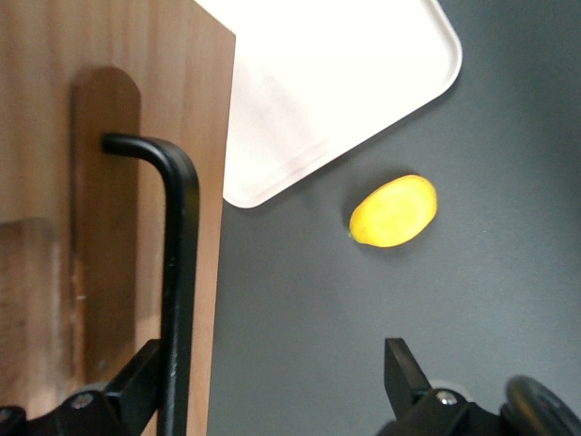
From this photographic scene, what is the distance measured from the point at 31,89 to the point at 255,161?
0.29m

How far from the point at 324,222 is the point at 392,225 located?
0.264ft

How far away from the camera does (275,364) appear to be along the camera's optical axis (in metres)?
0.43

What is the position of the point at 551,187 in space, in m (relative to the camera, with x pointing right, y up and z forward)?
(0.237, 0.028, 0.323)

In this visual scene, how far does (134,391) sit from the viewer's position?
11.1 centimetres

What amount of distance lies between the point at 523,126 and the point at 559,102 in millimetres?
33

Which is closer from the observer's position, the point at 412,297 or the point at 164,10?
the point at 164,10

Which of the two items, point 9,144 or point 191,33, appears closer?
point 9,144

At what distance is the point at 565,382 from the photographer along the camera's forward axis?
13.62 inches

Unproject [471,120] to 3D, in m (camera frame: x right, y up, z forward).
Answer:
(0.168, 0.090, 0.331)

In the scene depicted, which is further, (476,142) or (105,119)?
(476,142)

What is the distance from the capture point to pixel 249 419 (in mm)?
451

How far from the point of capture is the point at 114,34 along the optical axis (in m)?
0.13

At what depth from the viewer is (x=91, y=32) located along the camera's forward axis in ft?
0.39

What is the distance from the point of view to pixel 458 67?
320 mm

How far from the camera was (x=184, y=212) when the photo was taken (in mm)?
116

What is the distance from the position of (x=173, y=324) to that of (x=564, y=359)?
0.39 m
